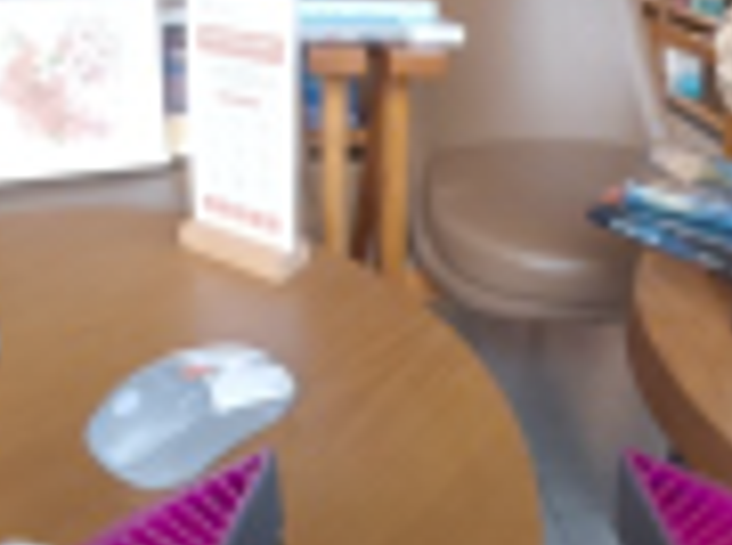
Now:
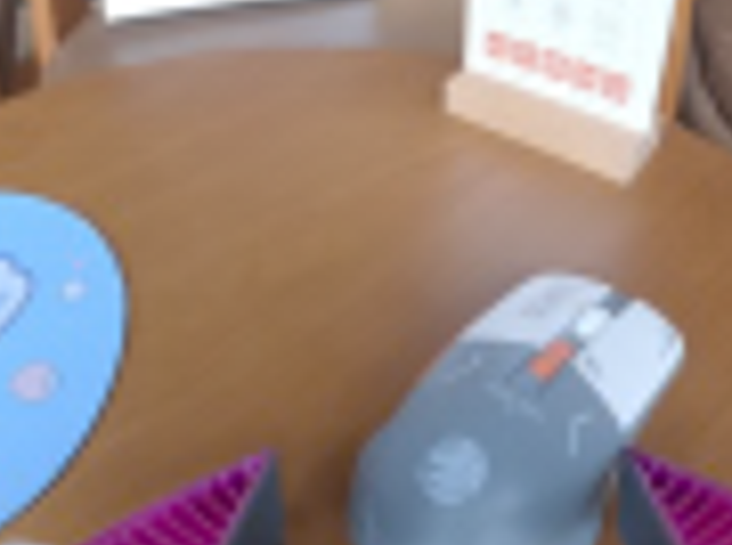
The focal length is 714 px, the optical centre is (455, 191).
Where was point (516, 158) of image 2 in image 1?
[218, 270]
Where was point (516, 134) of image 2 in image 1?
[221, 256]
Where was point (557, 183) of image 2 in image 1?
[239, 282]
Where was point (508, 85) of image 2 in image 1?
[216, 227]
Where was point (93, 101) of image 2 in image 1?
out of view
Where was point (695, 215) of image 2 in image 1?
[321, 297]
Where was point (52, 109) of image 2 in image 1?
out of view
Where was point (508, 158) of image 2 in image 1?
[213, 270]
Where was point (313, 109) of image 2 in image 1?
[104, 244]
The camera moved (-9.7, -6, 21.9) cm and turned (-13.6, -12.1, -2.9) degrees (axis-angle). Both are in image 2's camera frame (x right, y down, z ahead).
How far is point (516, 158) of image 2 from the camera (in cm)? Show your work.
Same point in image 1: (218, 270)
Lens distortion: too large to triangulate
Depth ≈ 33.8 cm
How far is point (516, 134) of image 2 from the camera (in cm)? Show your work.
Same point in image 1: (221, 256)
Lens distortion: too large to triangulate
Depth ≈ 35.0 cm
